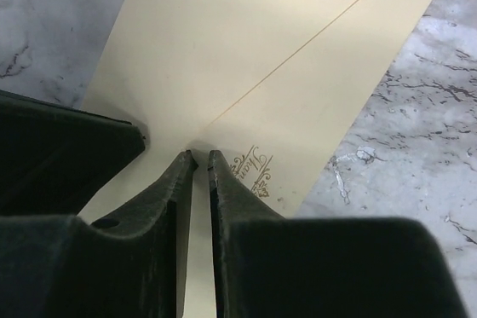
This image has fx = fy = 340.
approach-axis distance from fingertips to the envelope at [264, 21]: 3.7 centimeters.
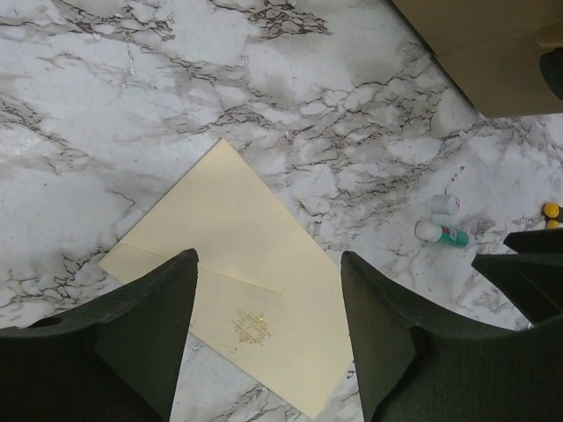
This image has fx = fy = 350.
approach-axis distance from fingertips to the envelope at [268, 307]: 3.4 centimeters.
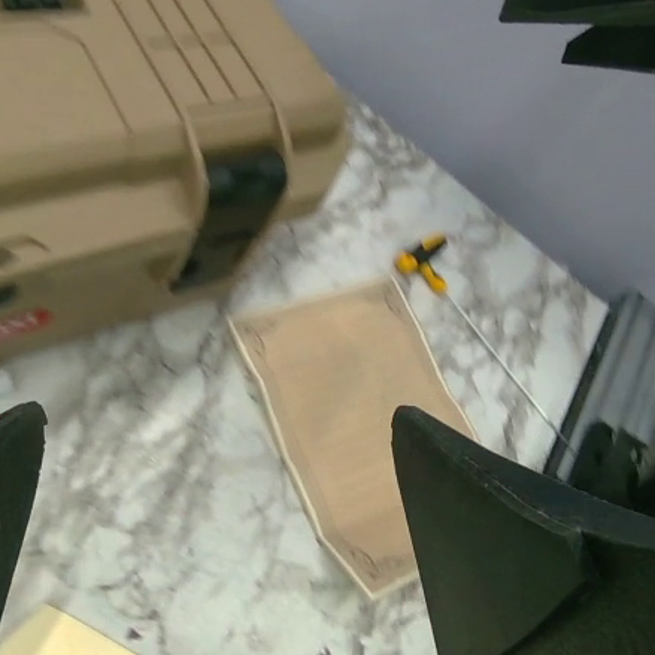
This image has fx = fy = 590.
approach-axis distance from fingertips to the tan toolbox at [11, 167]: 14.2 centimeters.
